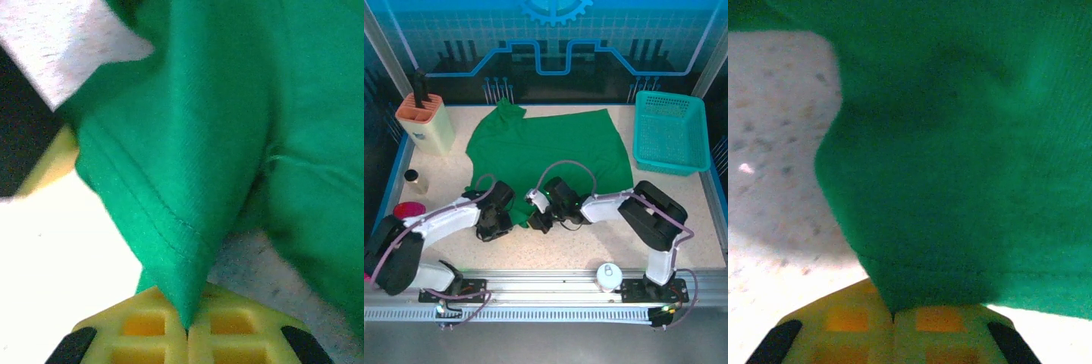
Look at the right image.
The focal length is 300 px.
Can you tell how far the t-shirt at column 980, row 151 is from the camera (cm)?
8.0 centimetres
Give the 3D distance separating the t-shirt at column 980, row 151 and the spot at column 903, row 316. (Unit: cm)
4.5 centimetres
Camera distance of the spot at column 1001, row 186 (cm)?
8.5 centimetres
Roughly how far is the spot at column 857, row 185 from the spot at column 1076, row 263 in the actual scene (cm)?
7.3 centimetres
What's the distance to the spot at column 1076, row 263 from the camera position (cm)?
9.6 centimetres
